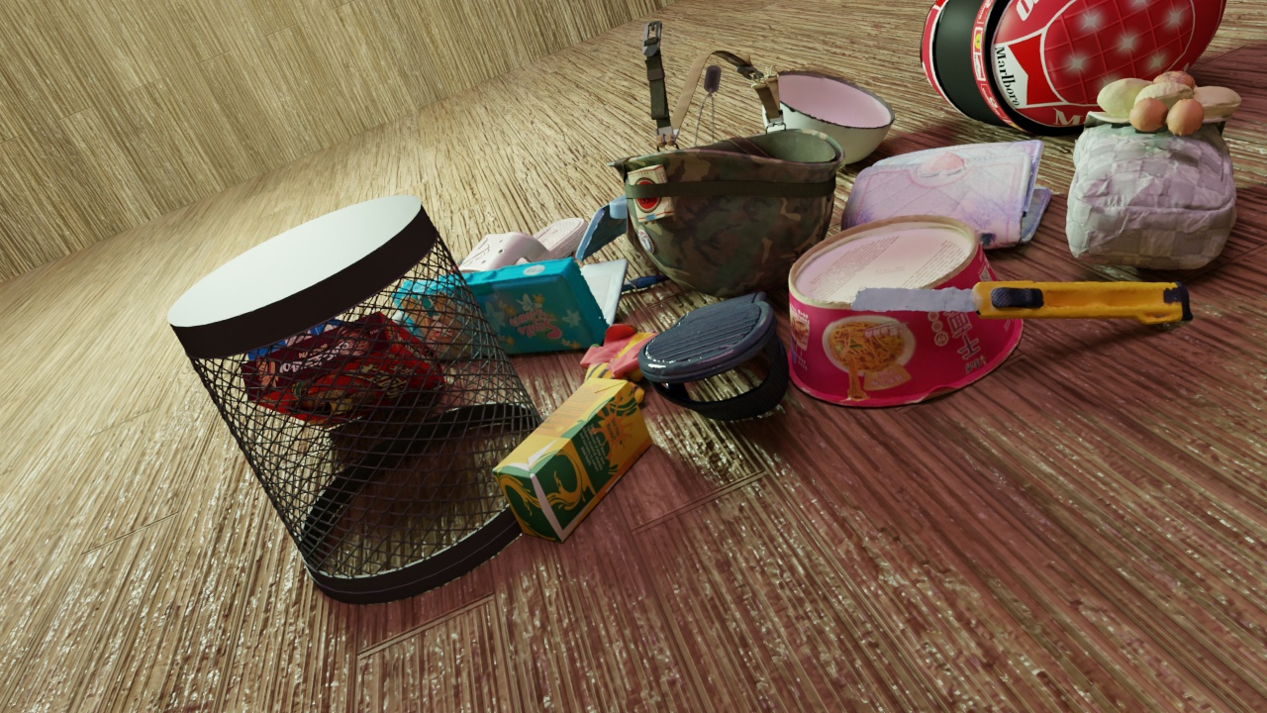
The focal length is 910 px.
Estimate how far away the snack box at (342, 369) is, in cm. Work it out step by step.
Edge pixels: (247, 395), (430, 350)
True size across the view ~ 18.0 cm
Size in pixels = sqrt((430 - 247)**2 + (395 - 350)**2) = 188 px
Depth = focal length * true size / size in pixels = 910 * 18.0 / 188 = 87.1 cm
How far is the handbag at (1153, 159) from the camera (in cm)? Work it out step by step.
Edge pixels: (1164, 72), (1164, 270)
True size across the view ~ 14.7 cm
Size in pixels = 270 - 72 = 198 px
Depth = focal length * true size / size in pixels = 910 * 14.7 / 198 = 67.6 cm
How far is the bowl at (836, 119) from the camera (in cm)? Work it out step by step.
Edge pixels: (777, 73), (884, 139)
True size across the view ~ 14.7 cm
Size in pixels = sqrt((884 - 777)**2 + (139 - 73)**2) = 126 px
Depth = focal length * true size / size in pixels = 910 * 14.7 / 126 = 106.2 cm
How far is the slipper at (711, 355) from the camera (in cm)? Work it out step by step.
Edge pixels: (644, 378), (780, 339)
True size across the view ~ 10.8 cm
Size in pixels = sqrt((780 - 644)**2 + (378 - 339)**2) = 141 px
Depth = focal length * true size / size in pixels = 910 * 10.8 / 141 = 69.7 cm
